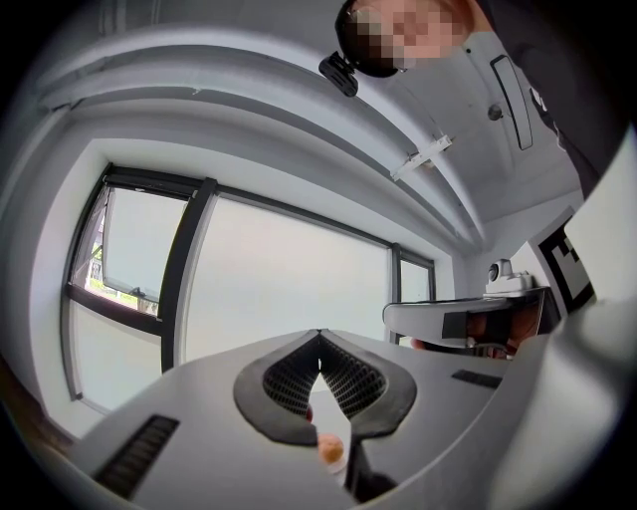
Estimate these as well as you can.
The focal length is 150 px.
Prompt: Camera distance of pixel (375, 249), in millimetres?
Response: 1387 mm or so.

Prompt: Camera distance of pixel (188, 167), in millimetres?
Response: 618 mm or so.

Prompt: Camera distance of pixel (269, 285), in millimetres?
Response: 885 mm or so.

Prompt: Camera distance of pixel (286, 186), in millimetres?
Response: 795 mm or so.

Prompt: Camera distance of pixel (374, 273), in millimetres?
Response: 1321 mm or so.

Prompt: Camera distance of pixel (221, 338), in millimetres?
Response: 698 mm or so.

